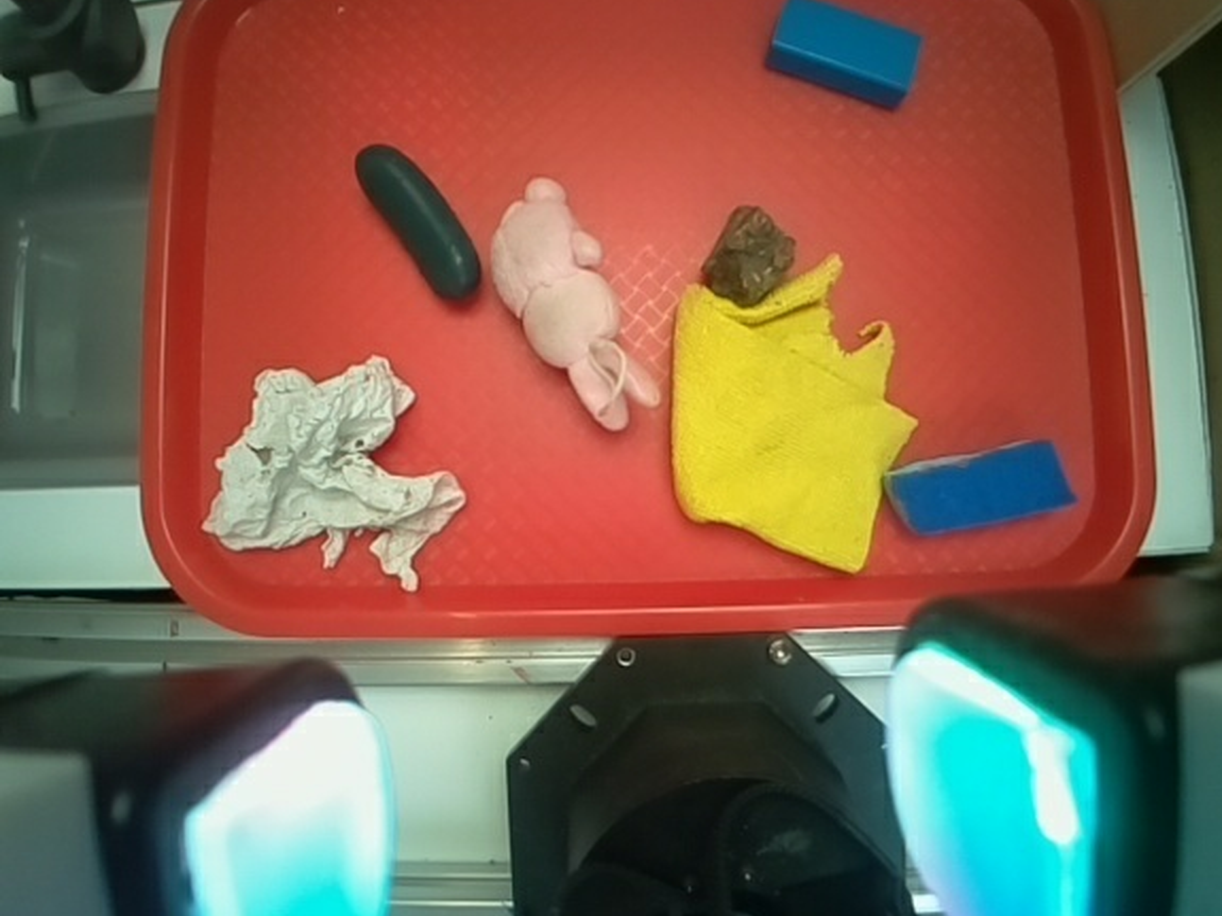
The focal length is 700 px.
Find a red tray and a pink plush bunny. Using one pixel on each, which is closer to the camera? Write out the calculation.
Red tray: pixel (591, 60), depth ≈ 31.0 cm
Pink plush bunny: pixel (564, 304), depth ≈ 27.1 cm
Depths: 27.1 < 31.0
Closer to the camera: pink plush bunny
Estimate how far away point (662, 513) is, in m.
0.30
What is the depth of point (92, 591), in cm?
29.6
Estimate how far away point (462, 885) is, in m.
0.29
